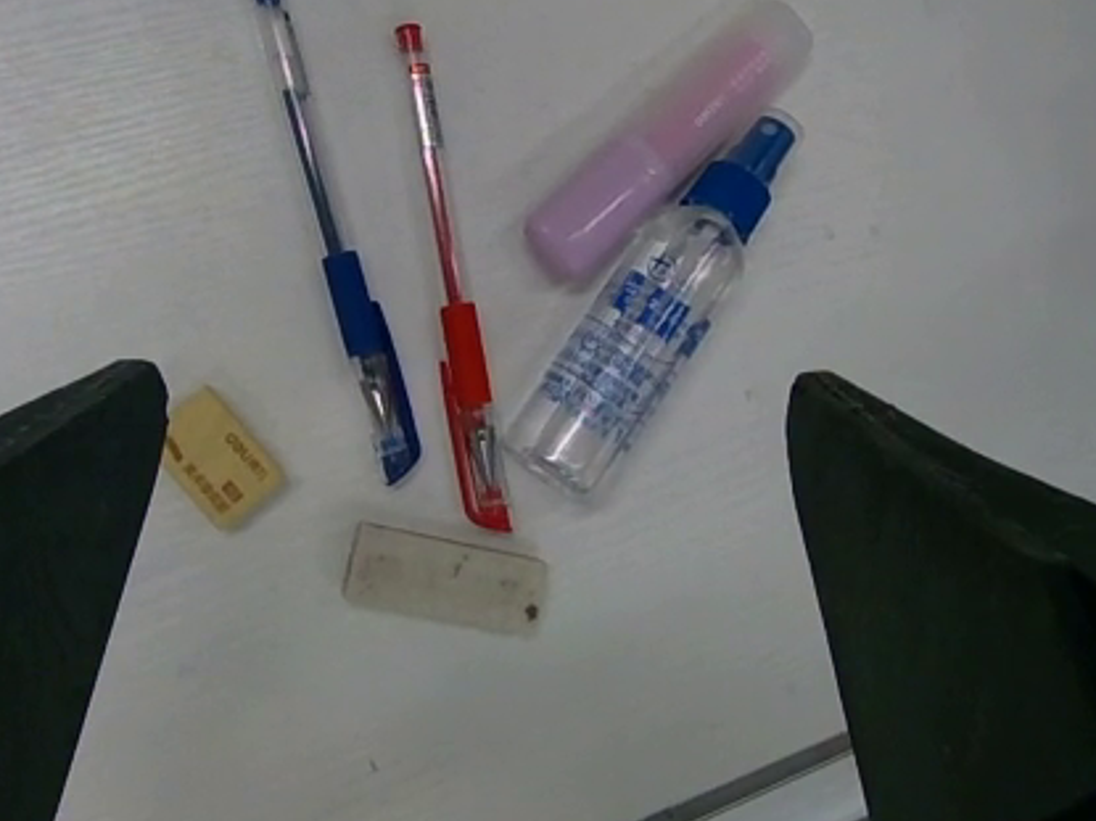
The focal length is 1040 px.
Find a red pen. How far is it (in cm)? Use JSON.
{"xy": [442, 254], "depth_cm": 29.5}
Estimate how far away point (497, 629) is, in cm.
28.4
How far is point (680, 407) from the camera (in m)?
0.310
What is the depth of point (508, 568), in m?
0.280
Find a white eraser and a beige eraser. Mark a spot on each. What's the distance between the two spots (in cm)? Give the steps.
White eraser: at (442, 576), depth ≈ 27.5 cm
Beige eraser: at (225, 455), depth ≈ 26.5 cm
Difference in the image plane ≈ 6.5 cm
Depth difference = 27.5 - 26.5 = 1.0 cm
Total distance = √(difference in the image plane² + depth difference²) = √(6.5² + 1.0²) = 6.6 cm
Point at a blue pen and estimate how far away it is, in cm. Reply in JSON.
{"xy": [320, 228], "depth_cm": 29.0}
